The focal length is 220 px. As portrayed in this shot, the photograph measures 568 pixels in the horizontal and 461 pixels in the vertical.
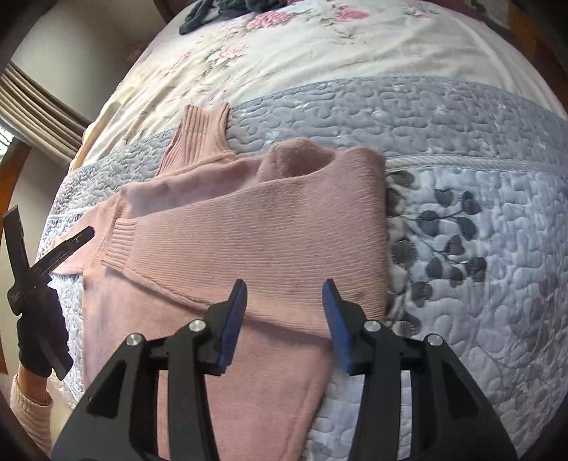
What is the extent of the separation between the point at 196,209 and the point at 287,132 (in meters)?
0.148

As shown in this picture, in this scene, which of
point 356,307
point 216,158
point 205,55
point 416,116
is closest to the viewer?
point 356,307

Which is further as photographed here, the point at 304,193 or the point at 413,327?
the point at 304,193

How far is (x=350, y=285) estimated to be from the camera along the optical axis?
148 millimetres

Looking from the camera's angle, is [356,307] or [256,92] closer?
[356,307]

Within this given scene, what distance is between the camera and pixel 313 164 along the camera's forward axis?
0.210 metres

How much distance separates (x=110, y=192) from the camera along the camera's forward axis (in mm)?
364

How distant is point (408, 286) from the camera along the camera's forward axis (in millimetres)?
147

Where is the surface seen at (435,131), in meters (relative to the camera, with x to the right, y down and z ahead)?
(0.166, -0.111, 0.177)

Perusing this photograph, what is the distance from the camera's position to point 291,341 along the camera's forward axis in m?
0.162

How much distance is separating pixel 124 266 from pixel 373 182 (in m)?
0.350

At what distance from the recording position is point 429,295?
13.7 centimetres

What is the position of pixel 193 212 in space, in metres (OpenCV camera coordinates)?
(-0.115, -0.025, 0.257)

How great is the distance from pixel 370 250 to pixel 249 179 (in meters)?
0.160

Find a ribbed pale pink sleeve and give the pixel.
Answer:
[30, 408]

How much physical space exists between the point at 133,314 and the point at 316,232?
10.65 inches

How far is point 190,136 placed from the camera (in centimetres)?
29.6

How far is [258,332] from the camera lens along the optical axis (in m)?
0.179
